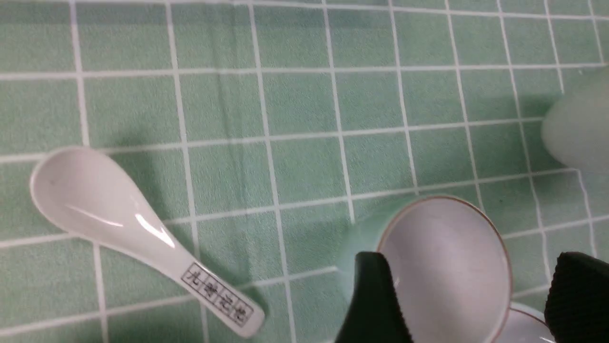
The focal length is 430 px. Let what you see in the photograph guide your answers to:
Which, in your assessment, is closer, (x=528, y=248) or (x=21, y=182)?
(x=21, y=182)

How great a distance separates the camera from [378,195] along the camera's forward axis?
0.26 meters

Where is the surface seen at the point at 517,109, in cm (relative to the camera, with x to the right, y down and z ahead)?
(15.0, -4.7, 30.6)

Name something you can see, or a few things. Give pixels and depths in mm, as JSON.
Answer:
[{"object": "blue cup", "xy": [444, 267], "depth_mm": 241}]

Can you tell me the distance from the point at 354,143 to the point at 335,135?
0.01 metres

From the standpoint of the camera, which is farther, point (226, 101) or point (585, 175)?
point (585, 175)

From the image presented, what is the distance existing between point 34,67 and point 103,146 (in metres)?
0.05

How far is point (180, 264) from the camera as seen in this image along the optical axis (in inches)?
8.47

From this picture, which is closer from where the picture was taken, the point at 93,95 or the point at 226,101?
the point at 93,95

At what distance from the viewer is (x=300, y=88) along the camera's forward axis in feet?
0.83

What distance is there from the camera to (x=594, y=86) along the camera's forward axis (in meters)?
0.26

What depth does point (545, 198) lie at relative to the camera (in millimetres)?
307

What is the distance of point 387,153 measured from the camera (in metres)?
0.27

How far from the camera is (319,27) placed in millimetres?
260

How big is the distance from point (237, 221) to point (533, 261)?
8.16 inches

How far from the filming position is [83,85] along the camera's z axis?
0.21m

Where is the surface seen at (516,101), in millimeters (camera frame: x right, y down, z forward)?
(149, -53, 306)

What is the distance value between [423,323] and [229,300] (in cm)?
10.5
